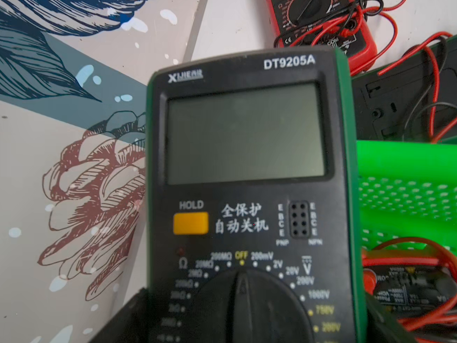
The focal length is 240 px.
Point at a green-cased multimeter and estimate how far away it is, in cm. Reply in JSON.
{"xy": [258, 313], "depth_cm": 7.5}
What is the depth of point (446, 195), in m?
0.140
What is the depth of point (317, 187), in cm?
8.1
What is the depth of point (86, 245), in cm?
32.7
